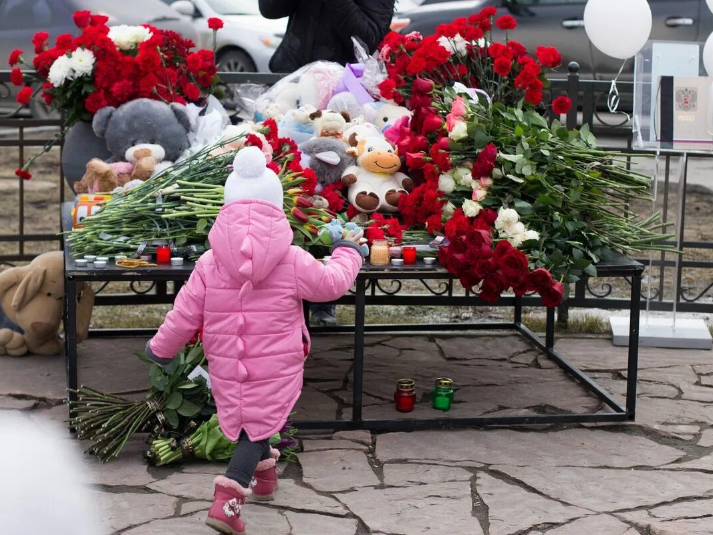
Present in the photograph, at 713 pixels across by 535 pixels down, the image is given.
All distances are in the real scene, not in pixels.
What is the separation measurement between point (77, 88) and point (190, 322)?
7.89ft

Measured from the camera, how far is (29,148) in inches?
497

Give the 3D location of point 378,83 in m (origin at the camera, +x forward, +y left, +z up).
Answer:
(5.75, -0.12, 0.98)

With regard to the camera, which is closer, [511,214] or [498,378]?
[511,214]

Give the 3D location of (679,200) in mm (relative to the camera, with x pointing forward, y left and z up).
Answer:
(5985, -1790, 369)

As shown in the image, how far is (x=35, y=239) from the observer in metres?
6.32

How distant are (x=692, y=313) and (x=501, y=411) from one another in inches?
96.1

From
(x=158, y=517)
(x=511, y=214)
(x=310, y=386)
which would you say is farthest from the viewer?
(x=310, y=386)

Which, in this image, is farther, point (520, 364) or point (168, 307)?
point (168, 307)

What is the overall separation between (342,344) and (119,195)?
1.72m

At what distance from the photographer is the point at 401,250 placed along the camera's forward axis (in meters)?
4.56

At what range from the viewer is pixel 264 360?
3626mm

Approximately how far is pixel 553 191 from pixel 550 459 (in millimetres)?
1099

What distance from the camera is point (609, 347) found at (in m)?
6.05

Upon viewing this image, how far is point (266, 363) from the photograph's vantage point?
363 centimetres

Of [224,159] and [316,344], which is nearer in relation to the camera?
[224,159]

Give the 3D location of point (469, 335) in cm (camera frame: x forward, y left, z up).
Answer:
(627, -66, -39)

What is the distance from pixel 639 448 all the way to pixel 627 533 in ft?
2.90

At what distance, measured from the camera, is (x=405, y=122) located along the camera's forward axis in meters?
5.26

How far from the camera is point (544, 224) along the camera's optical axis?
453 cm

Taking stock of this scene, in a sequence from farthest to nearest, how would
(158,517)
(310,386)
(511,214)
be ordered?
(310,386) → (511,214) → (158,517)

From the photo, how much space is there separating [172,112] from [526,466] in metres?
2.62

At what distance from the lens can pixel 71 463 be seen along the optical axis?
13.6ft
